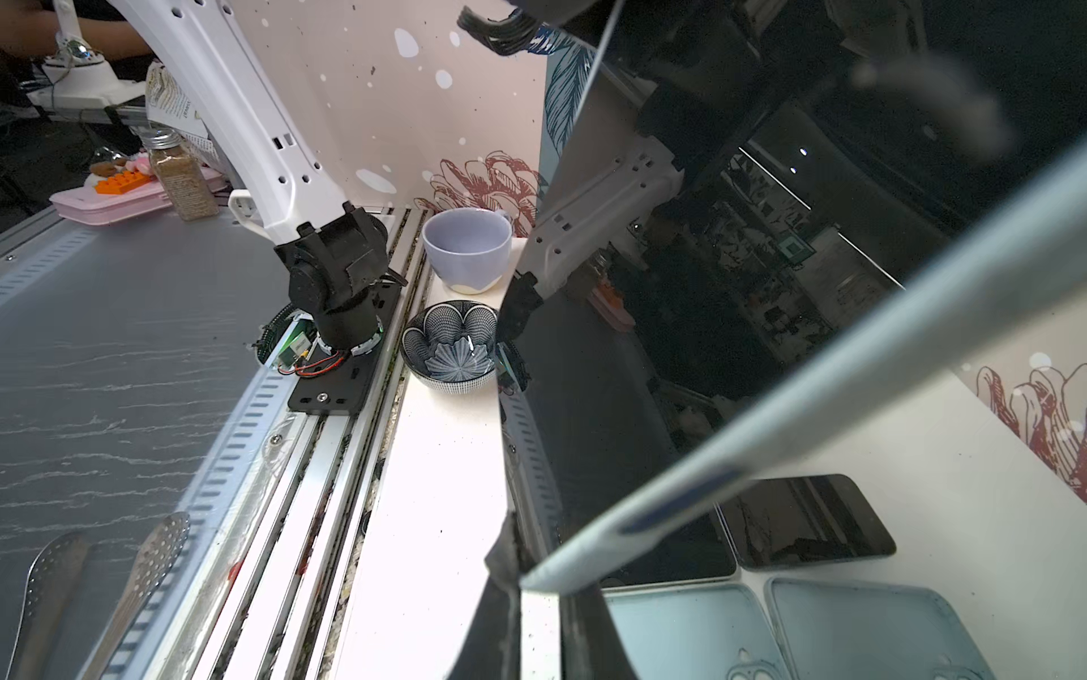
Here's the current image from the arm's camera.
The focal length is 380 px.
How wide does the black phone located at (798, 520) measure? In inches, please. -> 2.9 in
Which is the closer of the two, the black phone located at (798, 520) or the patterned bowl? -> the black phone
